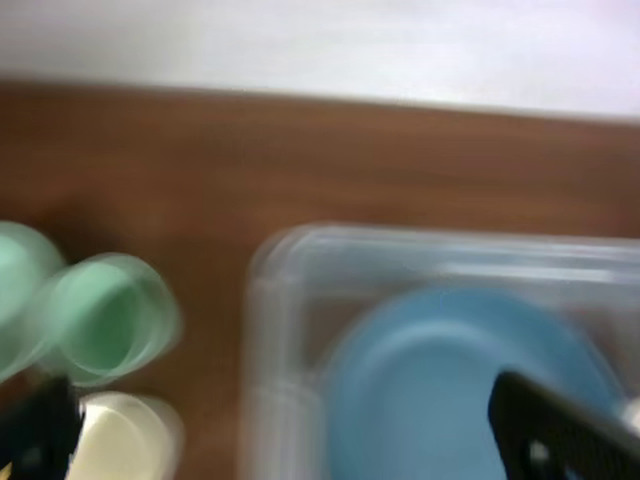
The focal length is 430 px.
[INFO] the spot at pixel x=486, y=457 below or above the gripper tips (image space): Below
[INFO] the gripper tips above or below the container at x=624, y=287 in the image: Below
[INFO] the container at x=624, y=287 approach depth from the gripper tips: 24.8 centimeters
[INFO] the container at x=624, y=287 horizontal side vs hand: Right
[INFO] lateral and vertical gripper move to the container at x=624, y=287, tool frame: 29.3 centimeters right, 12.9 centimeters down
